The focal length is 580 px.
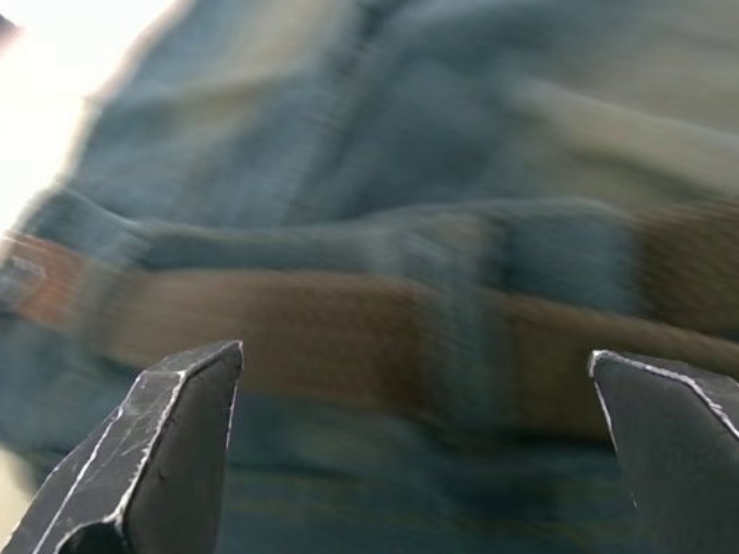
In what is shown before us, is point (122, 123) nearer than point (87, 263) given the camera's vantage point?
No

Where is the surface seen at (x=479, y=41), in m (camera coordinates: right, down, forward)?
(0.042, -0.089, 0.218)

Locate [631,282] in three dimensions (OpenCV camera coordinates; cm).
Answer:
(5.8, 0.1, 12.4)

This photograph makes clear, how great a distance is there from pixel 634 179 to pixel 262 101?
19.3 cm

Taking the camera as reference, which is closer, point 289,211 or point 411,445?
point 411,445

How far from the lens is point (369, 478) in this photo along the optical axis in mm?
135

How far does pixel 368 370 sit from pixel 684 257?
0.246 ft

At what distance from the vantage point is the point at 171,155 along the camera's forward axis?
0.315 meters

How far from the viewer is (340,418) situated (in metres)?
0.142

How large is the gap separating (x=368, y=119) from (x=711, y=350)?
16.2 centimetres

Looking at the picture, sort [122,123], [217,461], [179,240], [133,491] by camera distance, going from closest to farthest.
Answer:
1. [133,491]
2. [217,461]
3. [179,240]
4. [122,123]

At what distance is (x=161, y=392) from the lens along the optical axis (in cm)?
7.5

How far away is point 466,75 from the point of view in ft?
0.704

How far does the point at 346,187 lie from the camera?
0.218 metres

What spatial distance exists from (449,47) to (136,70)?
281 mm

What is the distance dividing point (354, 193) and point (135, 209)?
13.9cm

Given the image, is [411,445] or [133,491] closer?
[133,491]

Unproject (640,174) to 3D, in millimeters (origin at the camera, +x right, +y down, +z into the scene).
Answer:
(76, -29, 160)

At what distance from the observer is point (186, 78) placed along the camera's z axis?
1.195 ft

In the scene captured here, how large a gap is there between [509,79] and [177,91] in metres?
0.233

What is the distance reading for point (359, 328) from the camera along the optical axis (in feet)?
0.460

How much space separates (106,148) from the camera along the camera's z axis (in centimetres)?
36.8

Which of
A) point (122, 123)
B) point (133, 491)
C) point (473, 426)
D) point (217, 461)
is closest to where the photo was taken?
point (133, 491)
